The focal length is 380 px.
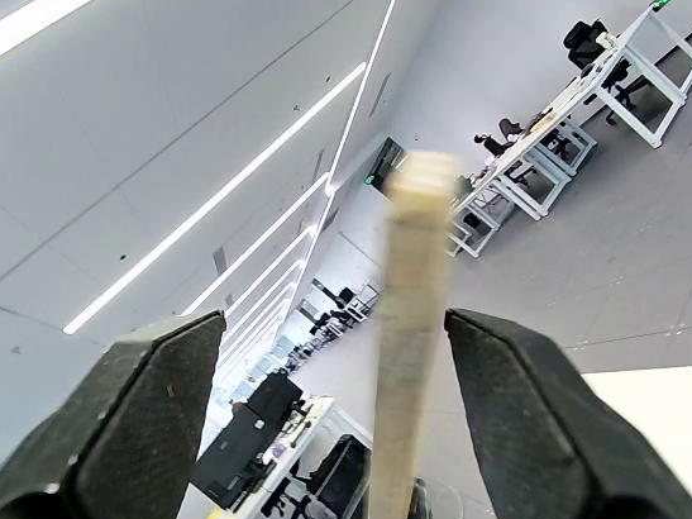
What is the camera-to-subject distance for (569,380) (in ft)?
0.24

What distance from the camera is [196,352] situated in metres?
0.08

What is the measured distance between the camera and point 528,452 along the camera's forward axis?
7.5cm

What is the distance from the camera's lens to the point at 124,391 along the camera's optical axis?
0.07m

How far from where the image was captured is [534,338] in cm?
7.6

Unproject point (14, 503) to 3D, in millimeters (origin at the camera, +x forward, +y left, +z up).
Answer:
(69, 65, -48)

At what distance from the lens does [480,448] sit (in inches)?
3.45

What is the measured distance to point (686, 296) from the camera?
1.59 metres

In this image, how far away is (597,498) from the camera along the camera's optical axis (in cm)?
6.4

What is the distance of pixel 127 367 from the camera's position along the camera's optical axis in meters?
0.07
